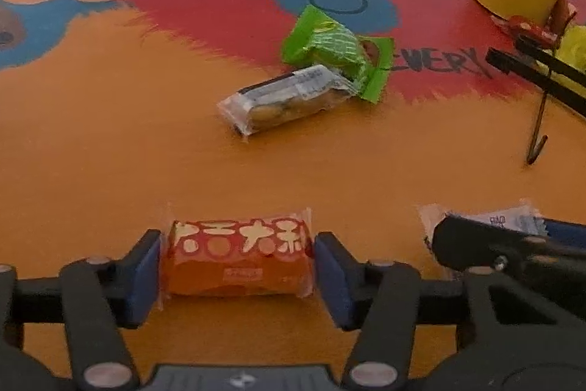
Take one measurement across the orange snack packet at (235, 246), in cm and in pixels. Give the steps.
Physical size ≈ 2.5 cm
Edges: (235, 219), (237, 296)
Size in the image = √((237 - 235)² + (296 - 219)²) = 77 px
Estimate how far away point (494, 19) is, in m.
0.34
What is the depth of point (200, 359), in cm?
13.9
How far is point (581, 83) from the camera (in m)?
0.27
